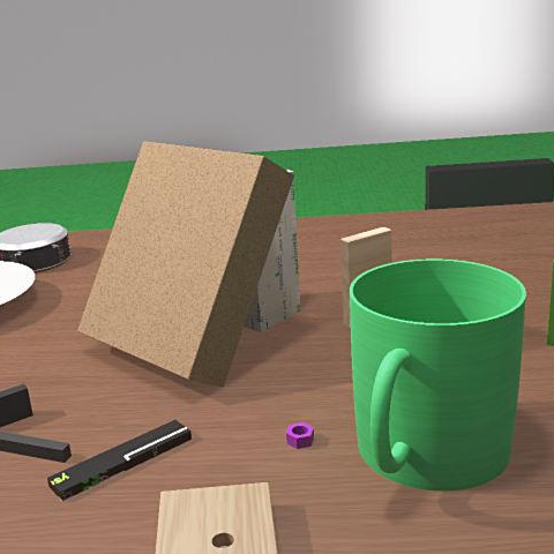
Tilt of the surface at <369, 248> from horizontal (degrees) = 90
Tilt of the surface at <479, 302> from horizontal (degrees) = 90
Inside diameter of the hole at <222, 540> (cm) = 1.2
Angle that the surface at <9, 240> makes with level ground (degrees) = 2
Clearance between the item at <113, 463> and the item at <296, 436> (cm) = 6.4
